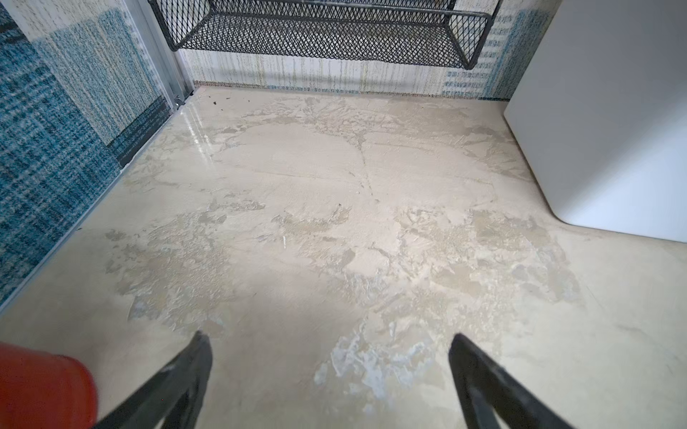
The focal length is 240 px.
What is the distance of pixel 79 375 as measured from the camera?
0.448 ft

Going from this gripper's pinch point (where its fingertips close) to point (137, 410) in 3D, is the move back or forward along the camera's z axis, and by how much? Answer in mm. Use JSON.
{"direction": "back", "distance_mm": 35}

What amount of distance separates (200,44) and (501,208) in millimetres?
376

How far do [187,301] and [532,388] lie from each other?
233 millimetres

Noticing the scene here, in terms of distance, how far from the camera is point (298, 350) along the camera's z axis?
0.513 ft

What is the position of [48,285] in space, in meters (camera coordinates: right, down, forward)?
(-0.212, 0.054, 0.179)

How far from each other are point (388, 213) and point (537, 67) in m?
0.248

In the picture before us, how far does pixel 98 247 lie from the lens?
0.655 feet

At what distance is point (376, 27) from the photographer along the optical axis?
1.074 ft

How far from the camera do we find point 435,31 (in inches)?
12.70

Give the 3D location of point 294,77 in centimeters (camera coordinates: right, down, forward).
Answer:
(-6.3, -20.0, 39.1)

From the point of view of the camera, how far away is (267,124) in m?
0.322

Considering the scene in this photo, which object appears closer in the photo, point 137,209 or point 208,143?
point 137,209

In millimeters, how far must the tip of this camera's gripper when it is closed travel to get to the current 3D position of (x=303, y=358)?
73

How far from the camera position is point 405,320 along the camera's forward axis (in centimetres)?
17.0

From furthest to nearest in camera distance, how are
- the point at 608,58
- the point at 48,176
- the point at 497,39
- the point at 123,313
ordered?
1. the point at 497,39
2. the point at 48,176
3. the point at 608,58
4. the point at 123,313

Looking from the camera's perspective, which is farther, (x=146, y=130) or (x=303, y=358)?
(x=146, y=130)

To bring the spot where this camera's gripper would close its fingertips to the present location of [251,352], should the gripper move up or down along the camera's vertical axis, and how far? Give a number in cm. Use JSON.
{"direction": "down", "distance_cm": 3.7}

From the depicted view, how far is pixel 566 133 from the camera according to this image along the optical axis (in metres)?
0.223

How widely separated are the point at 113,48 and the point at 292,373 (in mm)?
395

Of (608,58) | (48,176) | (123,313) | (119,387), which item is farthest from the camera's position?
(48,176)

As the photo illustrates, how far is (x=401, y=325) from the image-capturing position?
0.551 feet

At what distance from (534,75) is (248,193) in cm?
35.1

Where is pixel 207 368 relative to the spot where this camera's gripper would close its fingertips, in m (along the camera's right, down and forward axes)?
(-0.048, 0.007, -0.004)

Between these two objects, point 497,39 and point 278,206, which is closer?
point 278,206

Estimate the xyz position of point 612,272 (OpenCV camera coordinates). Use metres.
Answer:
(0.229, 0.049, 0.197)

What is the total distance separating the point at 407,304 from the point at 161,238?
209 mm
